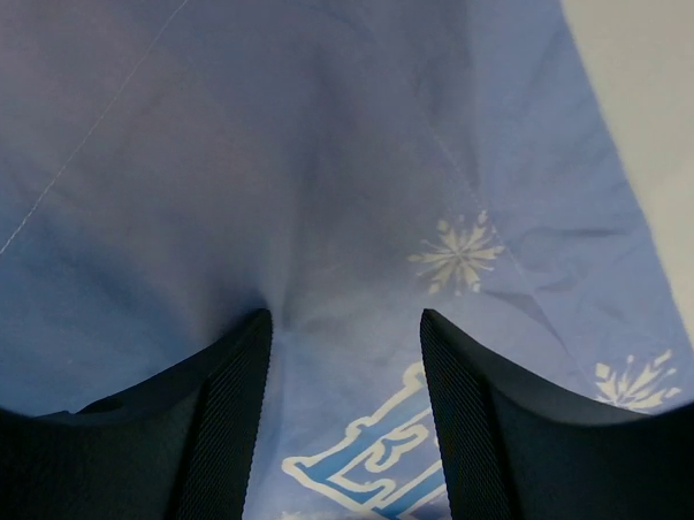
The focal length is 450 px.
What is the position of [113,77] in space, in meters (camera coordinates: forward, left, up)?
(0.108, 0.056, 0.044)

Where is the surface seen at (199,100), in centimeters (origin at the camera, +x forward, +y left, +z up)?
(11.5, 3.7, 4.0)

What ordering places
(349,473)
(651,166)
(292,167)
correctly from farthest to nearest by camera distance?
(349,473)
(651,166)
(292,167)

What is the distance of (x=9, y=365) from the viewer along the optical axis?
0.450 feet

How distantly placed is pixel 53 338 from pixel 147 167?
2.46 inches

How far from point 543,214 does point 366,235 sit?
6.5 centimetres

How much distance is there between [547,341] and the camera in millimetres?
191

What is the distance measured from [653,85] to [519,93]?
5.1 centimetres

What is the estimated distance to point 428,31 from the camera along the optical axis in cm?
12.0

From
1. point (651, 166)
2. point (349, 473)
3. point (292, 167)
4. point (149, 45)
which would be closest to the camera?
point (149, 45)

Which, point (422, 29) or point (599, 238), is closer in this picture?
point (422, 29)

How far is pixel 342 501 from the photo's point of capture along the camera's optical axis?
8.27 inches

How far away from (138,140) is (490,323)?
0.138 meters

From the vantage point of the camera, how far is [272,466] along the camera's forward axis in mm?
186

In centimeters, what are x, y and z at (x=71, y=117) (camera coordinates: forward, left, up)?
(11.0, 6.7, 3.5)

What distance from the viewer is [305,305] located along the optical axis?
152 mm

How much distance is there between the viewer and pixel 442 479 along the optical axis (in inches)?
8.72

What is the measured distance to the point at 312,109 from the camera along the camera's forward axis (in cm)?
12.2

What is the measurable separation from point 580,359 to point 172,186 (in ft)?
0.609

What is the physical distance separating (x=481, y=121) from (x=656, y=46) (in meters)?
0.062

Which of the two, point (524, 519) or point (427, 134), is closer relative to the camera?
point (524, 519)

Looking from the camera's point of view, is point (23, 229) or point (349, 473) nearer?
point (23, 229)

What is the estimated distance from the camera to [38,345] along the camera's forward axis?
0.136 metres
